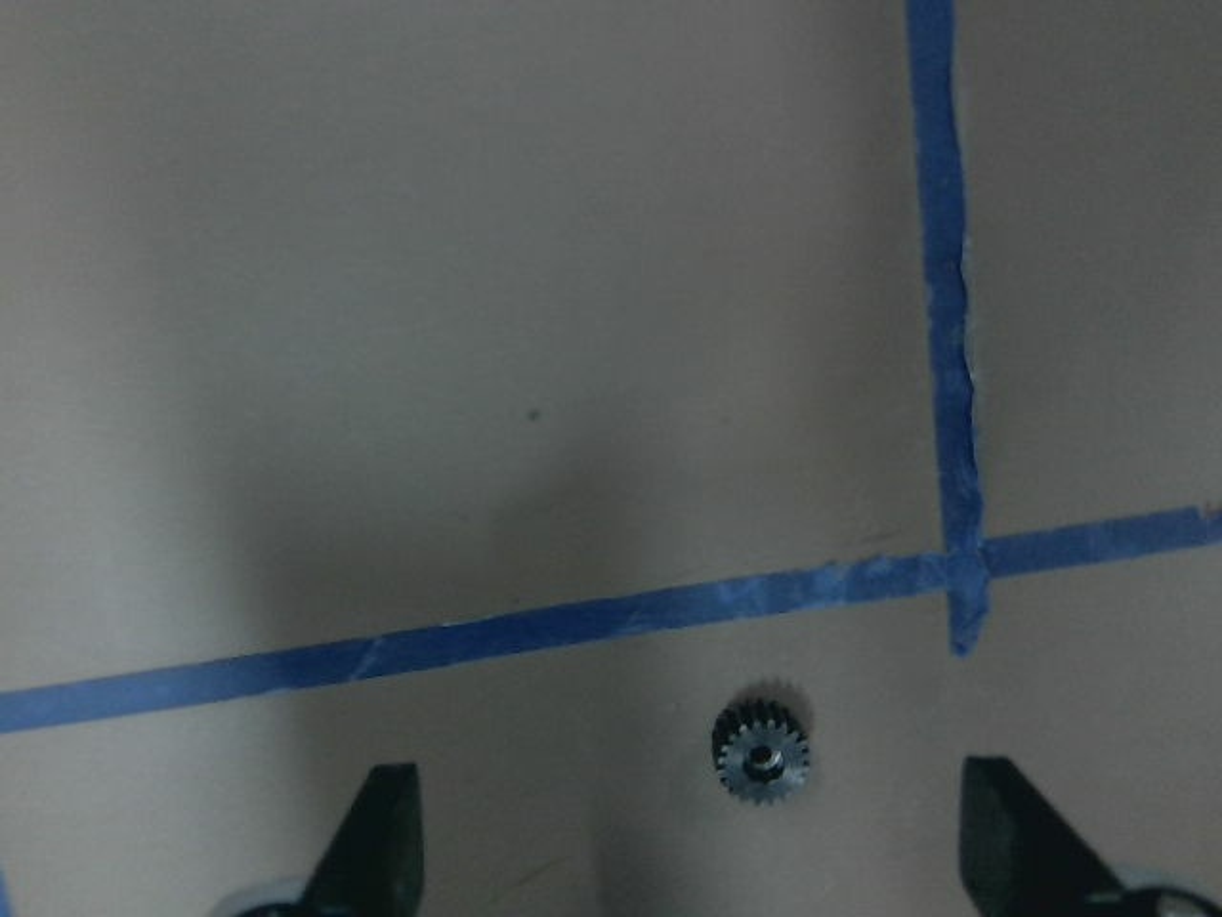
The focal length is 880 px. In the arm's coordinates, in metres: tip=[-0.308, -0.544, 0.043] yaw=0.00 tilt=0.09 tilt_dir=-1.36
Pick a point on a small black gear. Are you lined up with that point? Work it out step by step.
Small black gear: pixel (760, 749)
Spot straight below the gripper: (665, 668)
Offset right in the picture ≈ 0.022 m
Offset up in the picture ≈ -0.018 m
Picture right, in the arm's axes = (cos(yaw), sin(yaw)) = (cos(0.00), sin(0.00)) = (1.000, 0.000)
Picture up, in the arm's axes = (-sin(yaw), cos(yaw)) = (0.000, 1.000)
Move = offset right × picture right + offset up × picture up = 0.022 × (1.000, 0.000) + (-0.018) × (0.000, 1.000) = (0.022, -0.018) m
New position = tip + move = (-0.308, -0.544) + (0.022, -0.018) = (-0.286, -0.562) m
Distance to move = √(0.022² + (-0.018)²) = 0.028 m
Lined up (within 0.02 m)? 0.028 ≥ 0.02, so no
